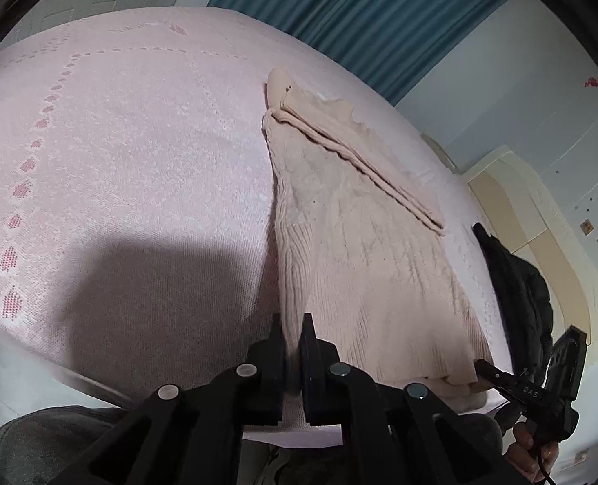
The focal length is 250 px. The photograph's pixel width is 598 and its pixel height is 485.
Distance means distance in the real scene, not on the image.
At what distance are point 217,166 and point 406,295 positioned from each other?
0.22 metres

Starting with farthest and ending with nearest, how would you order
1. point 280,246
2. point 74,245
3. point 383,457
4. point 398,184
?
1. point 398,184
2. point 280,246
3. point 74,245
4. point 383,457

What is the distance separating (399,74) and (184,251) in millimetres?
2378

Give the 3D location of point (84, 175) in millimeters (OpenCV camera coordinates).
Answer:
(-141, -48, 118)

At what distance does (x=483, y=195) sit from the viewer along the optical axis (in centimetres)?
151.9

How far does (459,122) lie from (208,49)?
252.5 centimetres

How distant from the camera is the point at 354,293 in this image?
0.650 ft

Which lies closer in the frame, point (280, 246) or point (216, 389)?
point (216, 389)

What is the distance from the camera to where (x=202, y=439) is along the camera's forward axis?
4.5 centimetres

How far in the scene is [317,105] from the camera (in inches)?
15.27

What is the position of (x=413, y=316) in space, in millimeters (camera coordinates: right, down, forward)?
(116, 73, 229)

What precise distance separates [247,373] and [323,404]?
2.7 cm

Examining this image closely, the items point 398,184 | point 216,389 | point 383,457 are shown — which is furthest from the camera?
point 398,184

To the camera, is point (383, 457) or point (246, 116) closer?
point (383, 457)

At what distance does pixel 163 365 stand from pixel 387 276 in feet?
0.69

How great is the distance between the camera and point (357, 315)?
0.613 ft

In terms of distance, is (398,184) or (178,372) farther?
(398,184)

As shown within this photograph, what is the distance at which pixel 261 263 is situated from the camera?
0.17 meters

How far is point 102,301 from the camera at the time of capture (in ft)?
0.32

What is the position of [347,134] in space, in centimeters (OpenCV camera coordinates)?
(7.6, -16.9, 36.6)

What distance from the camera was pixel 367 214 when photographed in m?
0.28

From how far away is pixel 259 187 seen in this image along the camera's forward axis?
0.21 meters

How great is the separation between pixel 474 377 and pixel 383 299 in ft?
0.56
